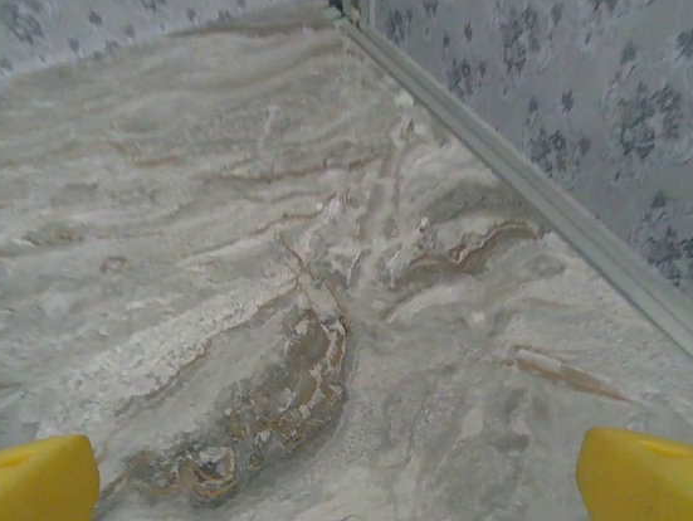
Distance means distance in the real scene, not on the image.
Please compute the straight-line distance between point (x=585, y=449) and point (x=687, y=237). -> I get 25.4 cm.
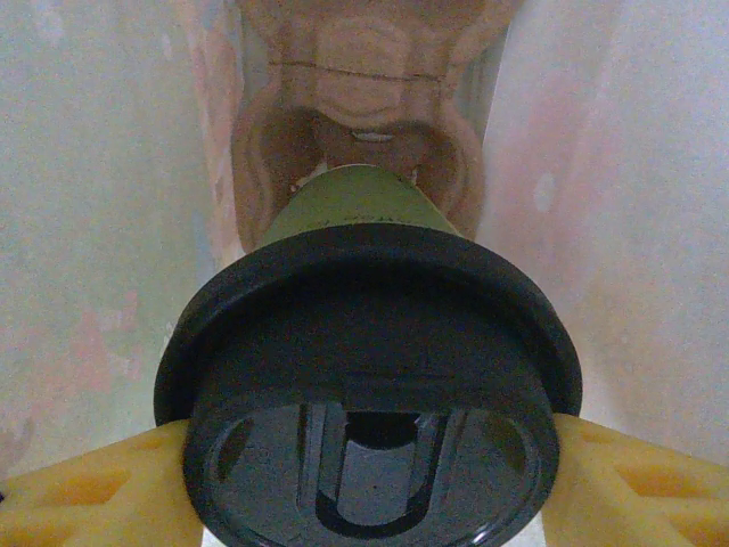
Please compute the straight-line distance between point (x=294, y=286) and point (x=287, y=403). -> I get 2.4 cm.
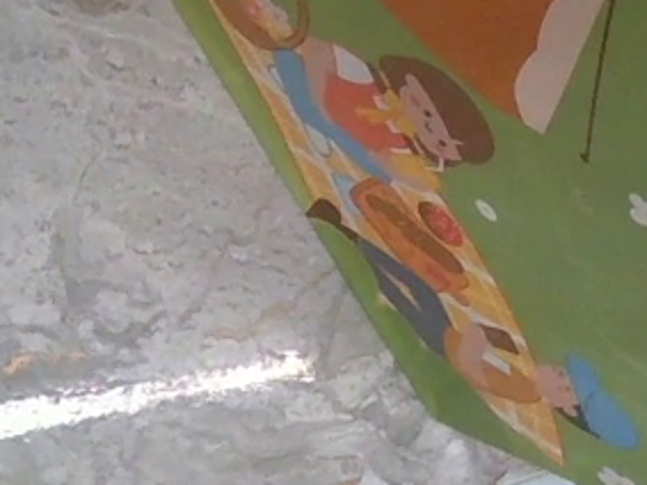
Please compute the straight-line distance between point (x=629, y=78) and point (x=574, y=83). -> I get 1.2 cm.
